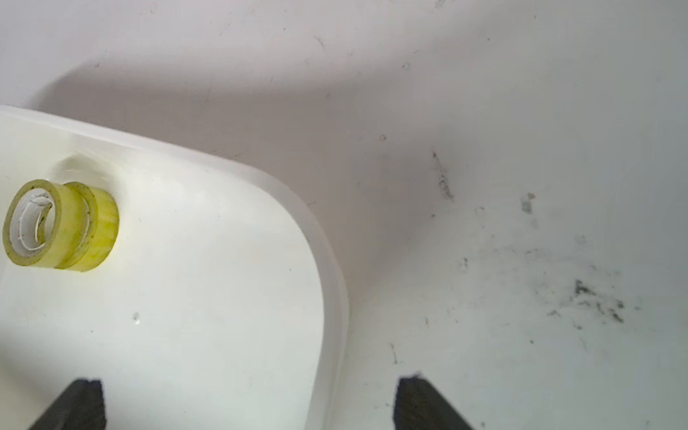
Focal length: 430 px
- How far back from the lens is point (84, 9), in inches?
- Roughly 11.0 in.
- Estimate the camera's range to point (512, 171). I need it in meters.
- The camera is 0.204 m from point (512, 171).
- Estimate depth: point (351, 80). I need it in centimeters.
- About 22.5 cm from the camera.
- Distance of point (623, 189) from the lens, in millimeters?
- Around 195 mm.
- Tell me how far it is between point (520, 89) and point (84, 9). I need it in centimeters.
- They're about 29.3 cm apart.
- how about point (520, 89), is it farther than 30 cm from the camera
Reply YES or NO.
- NO
